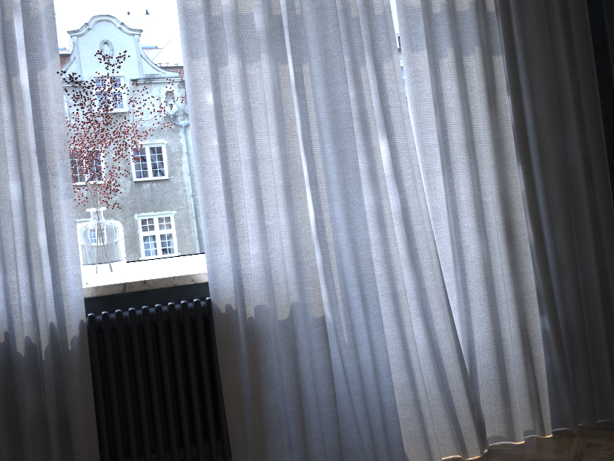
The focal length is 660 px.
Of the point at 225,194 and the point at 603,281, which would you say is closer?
the point at 225,194

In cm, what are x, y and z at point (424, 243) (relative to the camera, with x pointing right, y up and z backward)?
(46, -5, -256)

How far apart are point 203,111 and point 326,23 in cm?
59

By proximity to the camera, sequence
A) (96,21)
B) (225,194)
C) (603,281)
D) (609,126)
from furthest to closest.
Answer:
(609,126)
(603,281)
(96,21)
(225,194)

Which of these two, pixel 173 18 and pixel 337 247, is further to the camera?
pixel 173 18

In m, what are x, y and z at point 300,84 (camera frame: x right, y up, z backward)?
(-0.02, 0.55, -2.48)

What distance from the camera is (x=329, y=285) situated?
8.05ft

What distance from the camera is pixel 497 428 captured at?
2.69 m

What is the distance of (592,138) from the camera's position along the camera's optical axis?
2855mm

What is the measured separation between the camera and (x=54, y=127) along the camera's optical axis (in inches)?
88.3

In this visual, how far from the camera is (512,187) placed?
2.72 meters

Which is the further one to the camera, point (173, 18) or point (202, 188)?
point (173, 18)

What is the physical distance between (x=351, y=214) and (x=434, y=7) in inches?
36.4

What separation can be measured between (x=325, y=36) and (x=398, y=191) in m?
0.66

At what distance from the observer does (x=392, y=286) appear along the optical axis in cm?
252

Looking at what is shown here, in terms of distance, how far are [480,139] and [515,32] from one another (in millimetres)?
510

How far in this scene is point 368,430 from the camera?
245 cm

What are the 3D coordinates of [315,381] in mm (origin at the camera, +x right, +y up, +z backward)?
(31, -557, -2437)

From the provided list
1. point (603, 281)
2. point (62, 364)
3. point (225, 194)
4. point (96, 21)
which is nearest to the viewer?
point (62, 364)

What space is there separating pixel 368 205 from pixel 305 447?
933mm

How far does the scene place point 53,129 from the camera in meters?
2.24

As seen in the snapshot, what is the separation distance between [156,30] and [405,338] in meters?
1.63

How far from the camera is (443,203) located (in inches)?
105
